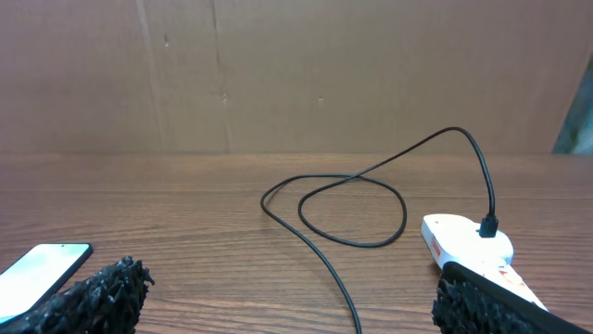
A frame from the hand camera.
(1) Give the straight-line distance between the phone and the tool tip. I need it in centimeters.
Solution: Roughly 37.9 cm
